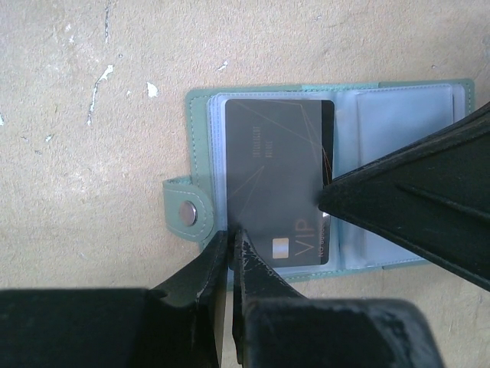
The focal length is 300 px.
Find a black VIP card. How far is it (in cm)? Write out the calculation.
Pixel: (279, 139)
Edge pixels: (279, 100), (279, 266)
Apparent size = 266 - 100 = 166 px
Actual size ≈ 8.4 cm
Distance from the camera = focal length · actual size / apparent size = 300 · 8.4 / 166 = 15.2 cm
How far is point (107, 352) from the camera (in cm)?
2.9
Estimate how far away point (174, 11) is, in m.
0.14
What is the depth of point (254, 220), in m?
0.15
